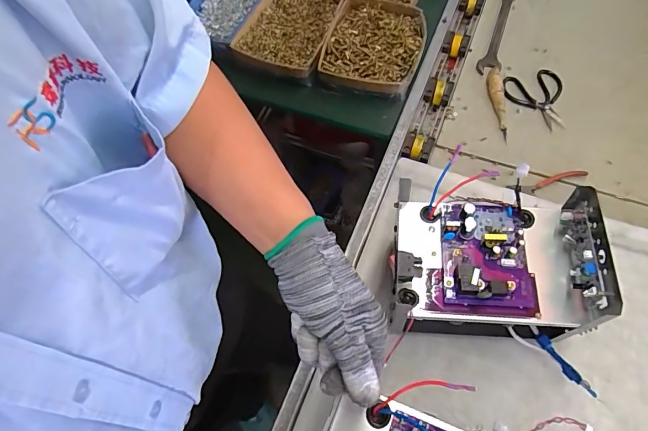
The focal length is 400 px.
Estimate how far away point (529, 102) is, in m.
0.86
